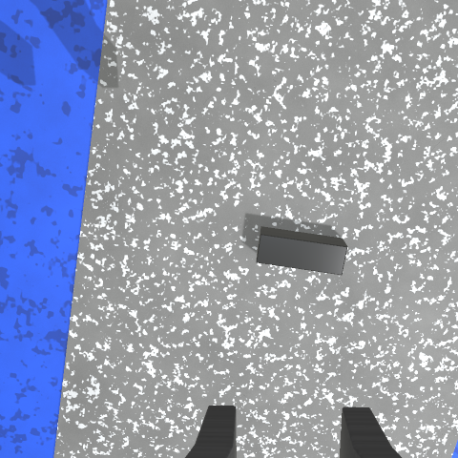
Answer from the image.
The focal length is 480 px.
Would you say the point at [342, 29] is left or right of the gripper?
Answer: right
How far ahead of your fingertips is the block, counting only the way the gripper faces? Say it as you would aloud.
Answer: twenty-one centimetres
How far the fingers are from the point at [447, 332]? Say it as you would aloud.
Answer: twenty-eight centimetres
How far across, left or right, is the point at [408, 321] from the jaws? Say it as you would aloud.
Answer: right by eleven centimetres
how far forward along the tool axis is the point at [342, 29] relative to the finger tips
Say it as you would aloud.
Answer: twenty-three centimetres
pointing line of jaws within 4.5 centimetres of the block
Answer: yes
Up or down, in the image from the gripper's camera, to point the fingers at the point at [342, 29]?
Answer: up
how far ahead along the gripper direction is the point at [408, 321]
Say it as you would aloud.
Answer: twenty-three centimetres
